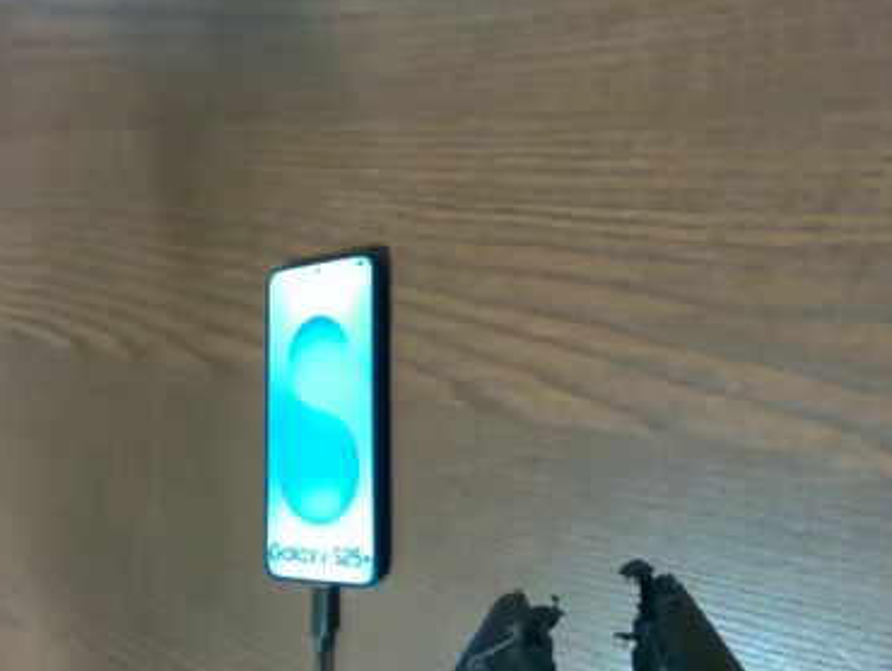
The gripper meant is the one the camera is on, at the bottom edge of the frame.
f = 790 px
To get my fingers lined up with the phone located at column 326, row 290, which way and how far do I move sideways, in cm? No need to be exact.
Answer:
Left by 12 cm.
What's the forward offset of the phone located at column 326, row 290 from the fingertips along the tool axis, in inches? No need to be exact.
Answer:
12 in.
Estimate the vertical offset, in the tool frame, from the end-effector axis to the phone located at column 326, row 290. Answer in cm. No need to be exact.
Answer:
Down by 6 cm.
